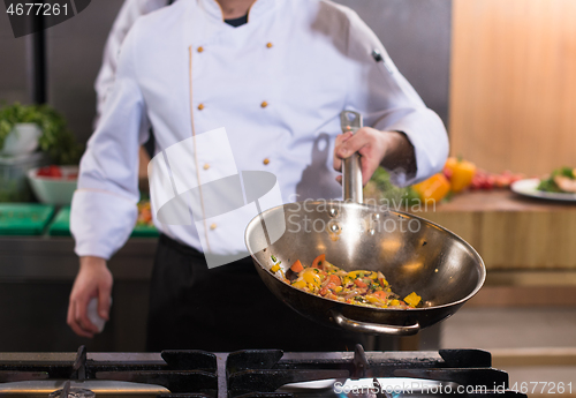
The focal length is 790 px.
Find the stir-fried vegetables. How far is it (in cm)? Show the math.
Location: (345, 284)
Edges: (272, 267), (418, 302)
Apparent size = sqrt((418 - 272)^2 + (302 - 267)^2) = 150 px
Physical size: about 21.6 cm
Distance from the camera = focal length * physical size / apparent size = 790 * 21.6 / 150 = 113.8 cm
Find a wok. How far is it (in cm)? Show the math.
Location: (370, 252)
Edges: (248, 228), (480, 286)
Apparent size = sqrt((480 - 248)^2 + (286 - 228)^2) = 239 px
Physical size: about 35.4 cm
Distance from the camera = focal length * physical size / apparent size = 790 * 35.4 / 239 = 117.0 cm
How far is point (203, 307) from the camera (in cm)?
133.3
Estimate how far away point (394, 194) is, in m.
1.373
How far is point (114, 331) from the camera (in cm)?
143.2
